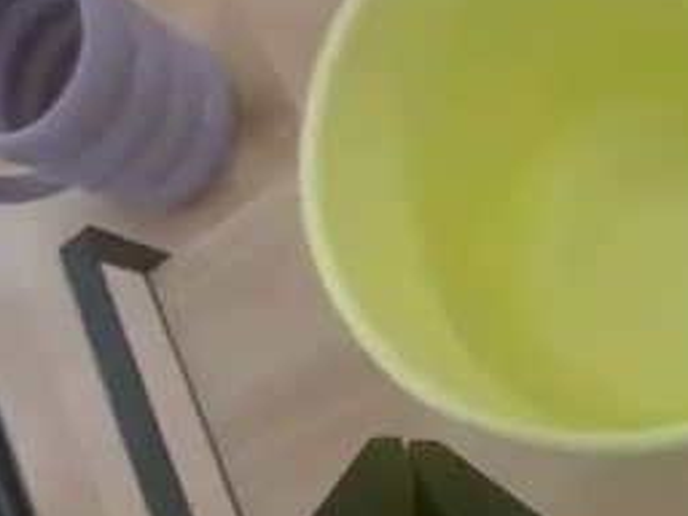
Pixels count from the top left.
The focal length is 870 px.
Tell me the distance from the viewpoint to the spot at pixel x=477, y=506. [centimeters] about 8cm
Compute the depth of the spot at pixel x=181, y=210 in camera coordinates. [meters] about 0.45m
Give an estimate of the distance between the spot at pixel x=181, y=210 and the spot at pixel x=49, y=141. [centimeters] about 10cm
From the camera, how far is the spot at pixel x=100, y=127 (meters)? about 0.37m
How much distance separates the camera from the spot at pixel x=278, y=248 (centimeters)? about 25cm
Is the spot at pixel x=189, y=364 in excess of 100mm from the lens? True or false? true
